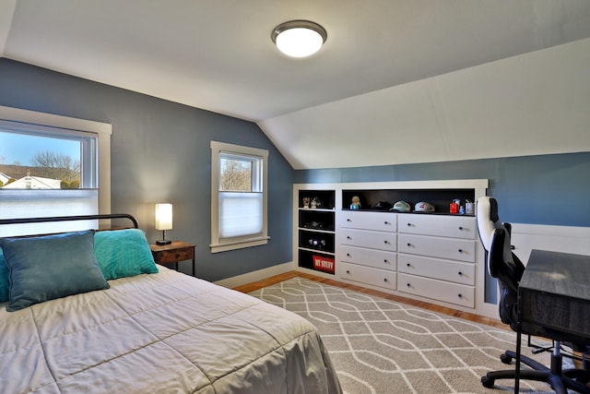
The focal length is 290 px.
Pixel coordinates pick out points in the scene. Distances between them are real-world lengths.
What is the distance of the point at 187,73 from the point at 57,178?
59.7 inches

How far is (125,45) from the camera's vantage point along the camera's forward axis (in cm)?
207

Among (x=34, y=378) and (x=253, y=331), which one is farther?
(x=253, y=331)

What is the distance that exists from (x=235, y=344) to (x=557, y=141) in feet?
10.7

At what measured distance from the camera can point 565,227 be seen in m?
2.68

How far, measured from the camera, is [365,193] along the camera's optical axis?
450 cm

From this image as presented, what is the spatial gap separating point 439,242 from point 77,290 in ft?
11.5

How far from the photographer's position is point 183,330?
4.43ft

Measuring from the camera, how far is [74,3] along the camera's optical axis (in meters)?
1.61

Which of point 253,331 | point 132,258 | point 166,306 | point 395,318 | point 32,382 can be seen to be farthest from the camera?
point 395,318

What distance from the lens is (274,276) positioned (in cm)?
449

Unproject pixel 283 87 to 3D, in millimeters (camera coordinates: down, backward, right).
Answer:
(-1096, -2857, -115)

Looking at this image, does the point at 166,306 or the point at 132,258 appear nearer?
the point at 166,306

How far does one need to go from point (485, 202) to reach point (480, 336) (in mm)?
1390

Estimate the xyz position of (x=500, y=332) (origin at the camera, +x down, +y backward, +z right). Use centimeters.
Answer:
(129, -271, 195)

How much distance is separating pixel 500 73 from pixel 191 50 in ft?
8.08

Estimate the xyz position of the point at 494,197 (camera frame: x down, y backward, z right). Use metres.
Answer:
(0.00, -3.10, 2.16)

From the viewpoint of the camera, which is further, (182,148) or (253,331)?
(182,148)

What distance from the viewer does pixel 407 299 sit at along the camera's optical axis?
3600 mm

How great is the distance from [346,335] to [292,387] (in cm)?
150

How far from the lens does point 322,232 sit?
4.88 metres

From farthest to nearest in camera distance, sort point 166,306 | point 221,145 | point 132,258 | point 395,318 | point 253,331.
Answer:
1. point 221,145
2. point 395,318
3. point 132,258
4. point 166,306
5. point 253,331

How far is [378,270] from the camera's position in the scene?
155 inches
